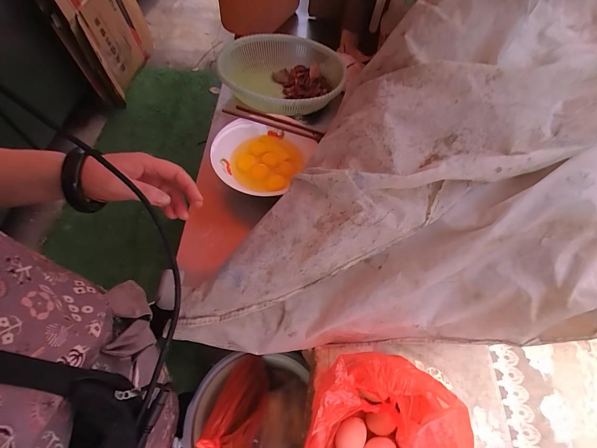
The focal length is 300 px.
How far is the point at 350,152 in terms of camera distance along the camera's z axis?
1.413ft

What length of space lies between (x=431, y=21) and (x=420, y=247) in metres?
0.336

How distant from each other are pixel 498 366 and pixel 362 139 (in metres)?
0.493

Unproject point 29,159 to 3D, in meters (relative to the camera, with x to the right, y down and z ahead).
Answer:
(-0.290, -0.069, 0.318)

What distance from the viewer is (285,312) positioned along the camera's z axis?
470 mm

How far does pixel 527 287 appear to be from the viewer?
1.406 feet

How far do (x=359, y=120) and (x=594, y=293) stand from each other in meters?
0.414

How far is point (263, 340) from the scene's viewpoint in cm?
47.9

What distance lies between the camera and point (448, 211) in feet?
1.396

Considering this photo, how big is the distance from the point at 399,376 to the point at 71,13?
6.892 feet

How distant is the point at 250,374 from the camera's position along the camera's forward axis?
2.294 feet

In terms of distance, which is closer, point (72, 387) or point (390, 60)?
point (72, 387)

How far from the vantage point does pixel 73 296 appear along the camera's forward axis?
11.19 inches

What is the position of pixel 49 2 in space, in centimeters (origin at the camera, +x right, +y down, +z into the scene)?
(-116.8, -103.5, 138.4)

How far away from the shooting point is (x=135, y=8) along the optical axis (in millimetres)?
1947

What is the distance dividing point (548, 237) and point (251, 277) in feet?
1.402

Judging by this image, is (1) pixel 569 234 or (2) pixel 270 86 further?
(2) pixel 270 86

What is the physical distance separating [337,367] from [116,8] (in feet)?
7.843

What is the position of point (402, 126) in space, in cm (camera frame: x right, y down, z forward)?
(14.2, -13.3, 40.5)

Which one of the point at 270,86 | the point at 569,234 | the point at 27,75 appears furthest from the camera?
the point at 27,75

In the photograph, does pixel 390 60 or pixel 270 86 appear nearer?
pixel 390 60

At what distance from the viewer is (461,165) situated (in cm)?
37.0

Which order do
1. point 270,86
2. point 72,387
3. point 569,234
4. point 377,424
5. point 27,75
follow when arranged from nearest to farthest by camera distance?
point 72,387
point 569,234
point 377,424
point 270,86
point 27,75
